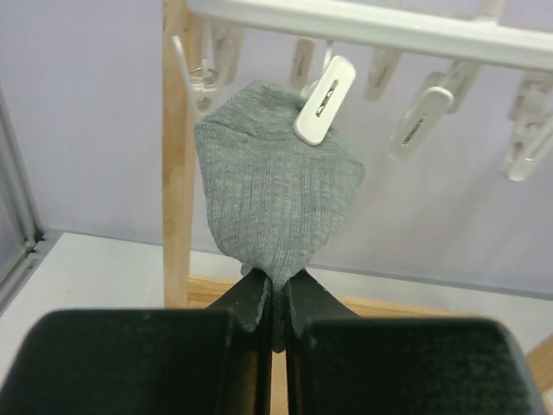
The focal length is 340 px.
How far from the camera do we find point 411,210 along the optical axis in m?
0.627

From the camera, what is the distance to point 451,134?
0.536 meters

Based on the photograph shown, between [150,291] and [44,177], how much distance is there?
26.2 cm

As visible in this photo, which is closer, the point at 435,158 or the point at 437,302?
the point at 435,158

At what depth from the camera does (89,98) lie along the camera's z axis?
488 mm

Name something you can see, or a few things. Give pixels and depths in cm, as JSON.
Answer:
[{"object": "ribbed grey sock", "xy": [276, 194], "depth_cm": 11.7}]

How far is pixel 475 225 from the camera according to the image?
2.149 ft

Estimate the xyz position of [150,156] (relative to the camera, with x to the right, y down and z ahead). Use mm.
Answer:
(-211, -85, 546)

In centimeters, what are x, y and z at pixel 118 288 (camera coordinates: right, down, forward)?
(-26.6, 13.0, 55.1)

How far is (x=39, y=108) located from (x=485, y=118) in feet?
2.211

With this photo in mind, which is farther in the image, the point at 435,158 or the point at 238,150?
the point at 435,158

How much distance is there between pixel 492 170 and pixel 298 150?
58.4 centimetres

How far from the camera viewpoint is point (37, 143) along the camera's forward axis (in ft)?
1.723

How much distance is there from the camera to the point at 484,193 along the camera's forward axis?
0.609 m

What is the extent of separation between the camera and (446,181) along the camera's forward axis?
1.936 ft

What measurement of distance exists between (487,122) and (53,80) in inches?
25.51

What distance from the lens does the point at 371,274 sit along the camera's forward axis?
0.703 m
